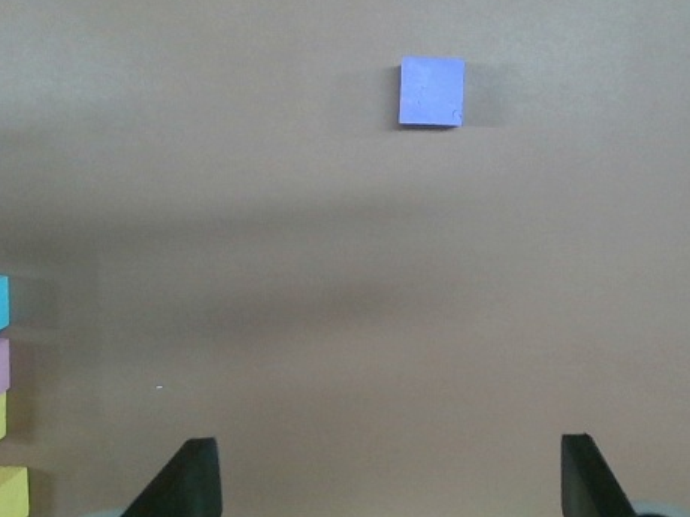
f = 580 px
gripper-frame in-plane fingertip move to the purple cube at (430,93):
right 15 mm / up 145 mm
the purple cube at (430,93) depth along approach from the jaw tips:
406 mm
